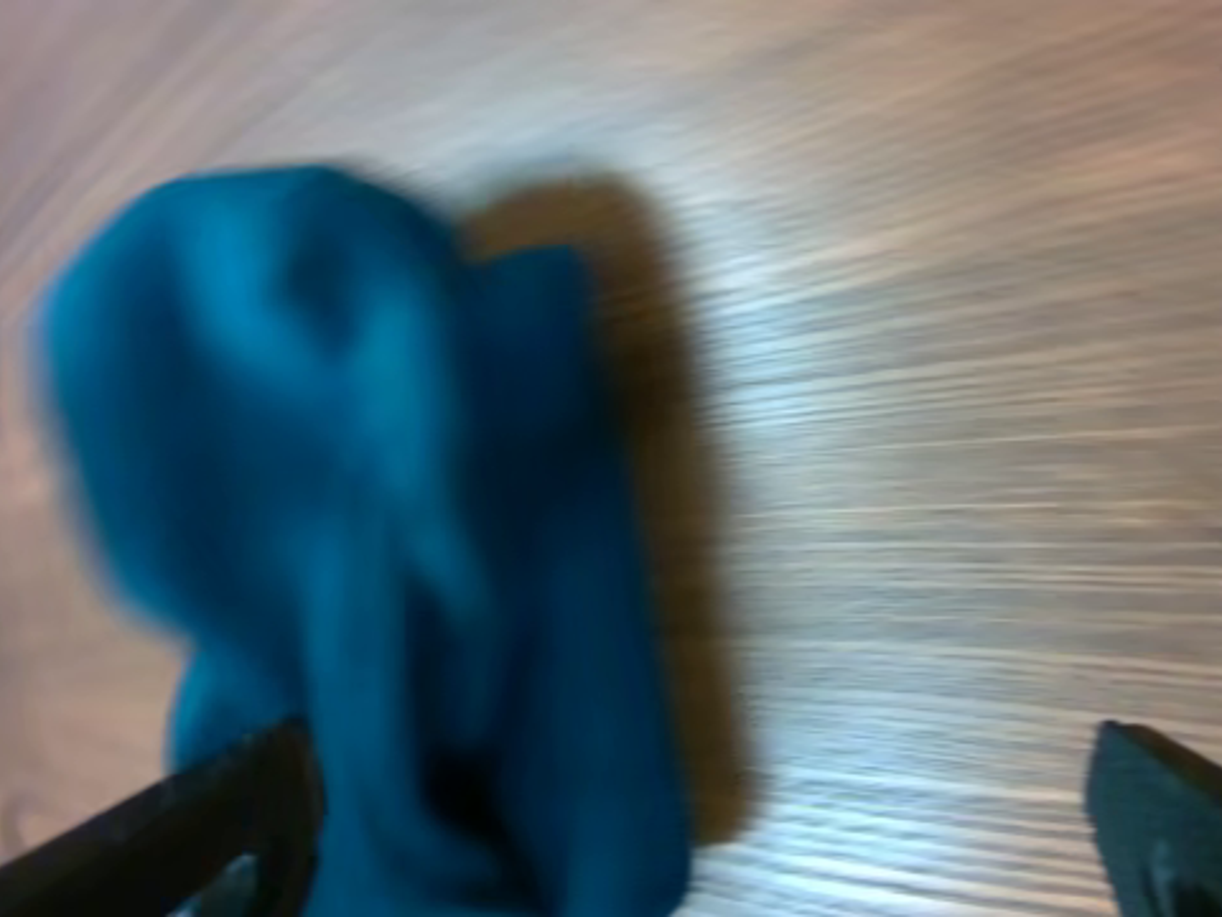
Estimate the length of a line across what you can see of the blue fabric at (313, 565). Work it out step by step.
True span ≈ 12.5 cm
Edge pixels: (132, 598), (631, 510)
Span in pixels = √((631 − 132)² + (598 − 510)²) = 507 px
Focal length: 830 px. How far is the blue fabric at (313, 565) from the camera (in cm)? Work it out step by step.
Depth = focal length × true span ÷ span in pixels = 830 × 12.5 ÷ 507 = 20.5 cm
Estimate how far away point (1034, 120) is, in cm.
16.0
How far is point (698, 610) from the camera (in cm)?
22.6
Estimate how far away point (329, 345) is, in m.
0.188
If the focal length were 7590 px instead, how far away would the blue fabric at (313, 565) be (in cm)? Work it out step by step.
Depth = focal length × true span ÷ span in pixels = 7590 × 12.5 ÷ 507 = 187.1 cm
